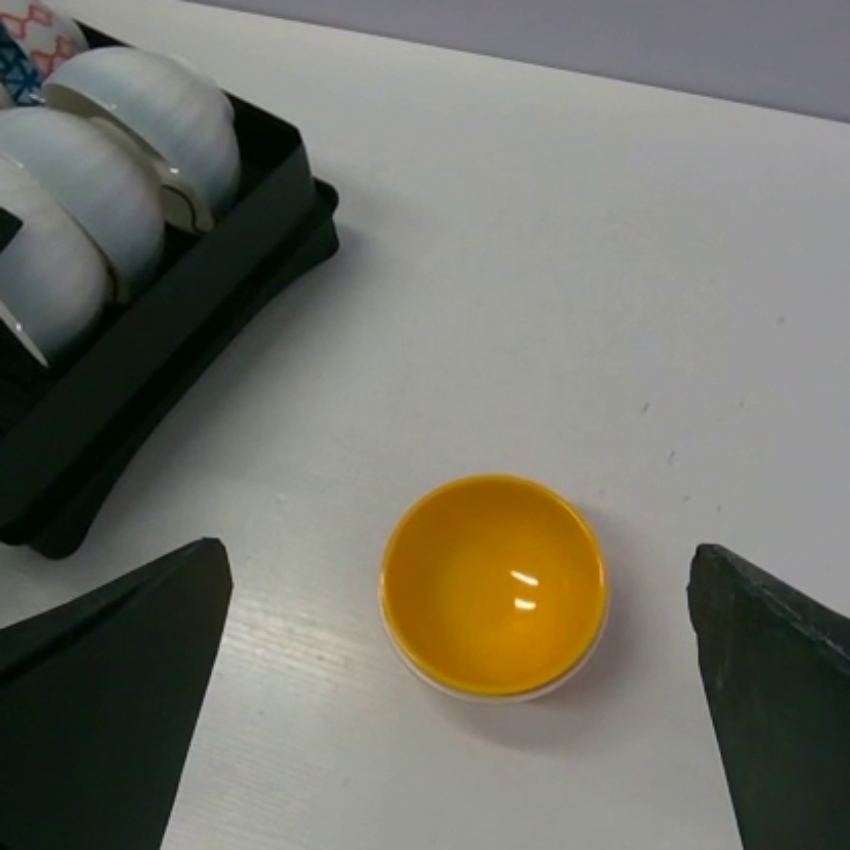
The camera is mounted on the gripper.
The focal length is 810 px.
1. Q: how far are the fingertips from the yellow bowl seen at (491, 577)? No need to be exact. Reply in plain English.
It measures 293 mm.
